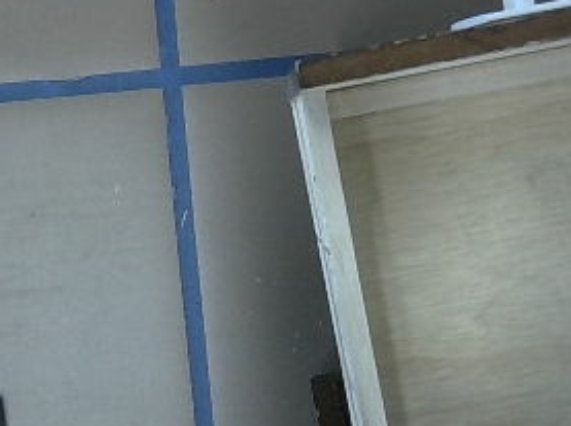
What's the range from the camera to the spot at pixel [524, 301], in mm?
385 mm.

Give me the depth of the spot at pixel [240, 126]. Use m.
0.490 m.

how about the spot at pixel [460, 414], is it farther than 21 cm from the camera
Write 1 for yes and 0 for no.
1

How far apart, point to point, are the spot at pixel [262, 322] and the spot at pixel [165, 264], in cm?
5.9 cm.

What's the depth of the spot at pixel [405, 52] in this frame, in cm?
31.1 cm.

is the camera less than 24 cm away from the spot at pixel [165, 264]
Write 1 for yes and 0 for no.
0

